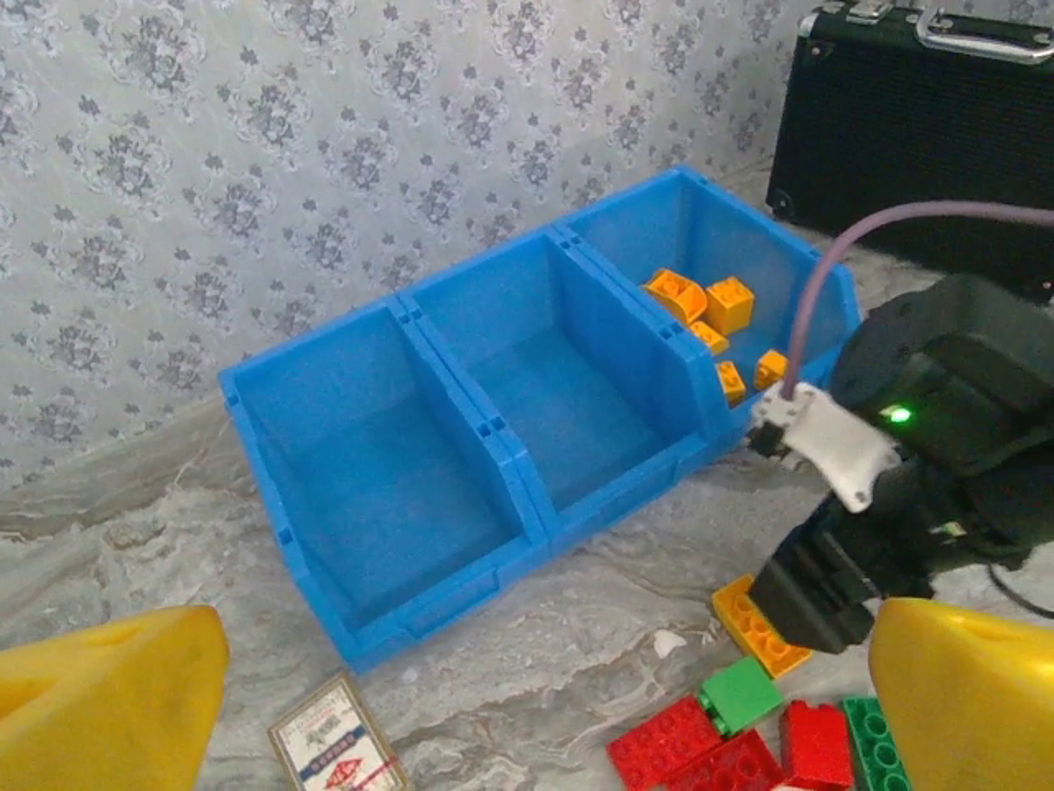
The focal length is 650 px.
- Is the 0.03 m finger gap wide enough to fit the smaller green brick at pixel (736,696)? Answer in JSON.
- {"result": false}
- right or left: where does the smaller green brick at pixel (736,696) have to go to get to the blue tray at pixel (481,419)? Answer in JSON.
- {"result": "left"}
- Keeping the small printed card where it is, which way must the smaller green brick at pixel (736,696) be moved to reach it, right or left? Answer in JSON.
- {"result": "left"}
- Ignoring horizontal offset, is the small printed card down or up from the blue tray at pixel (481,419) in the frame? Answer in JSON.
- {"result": "down"}
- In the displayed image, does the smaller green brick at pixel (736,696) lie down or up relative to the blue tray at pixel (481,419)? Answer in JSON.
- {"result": "down"}
